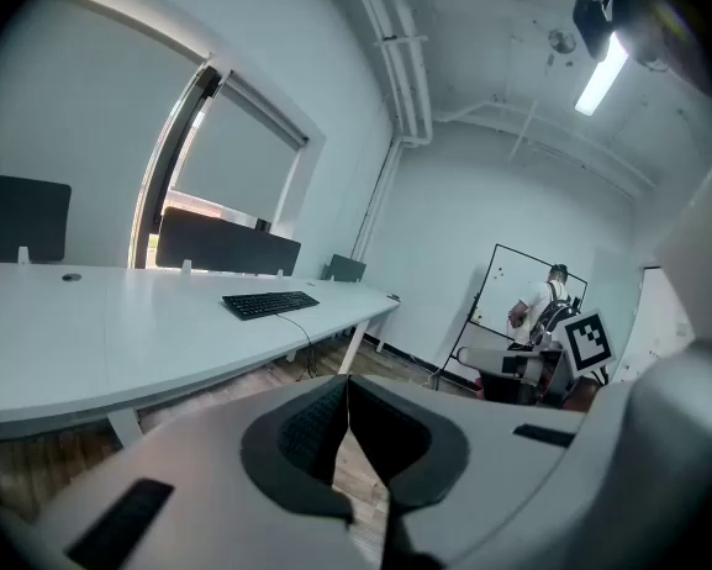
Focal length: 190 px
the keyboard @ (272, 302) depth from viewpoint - 63.5 centimetres
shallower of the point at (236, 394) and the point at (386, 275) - the point at (236, 394)
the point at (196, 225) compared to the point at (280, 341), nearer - the point at (280, 341)
